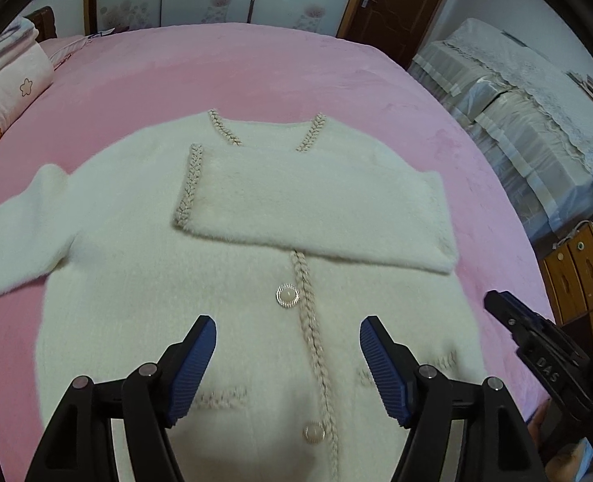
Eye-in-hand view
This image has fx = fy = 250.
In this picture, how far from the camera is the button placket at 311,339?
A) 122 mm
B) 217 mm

B

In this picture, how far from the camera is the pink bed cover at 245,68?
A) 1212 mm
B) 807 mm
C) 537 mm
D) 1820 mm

C

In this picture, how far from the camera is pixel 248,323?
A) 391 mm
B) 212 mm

B

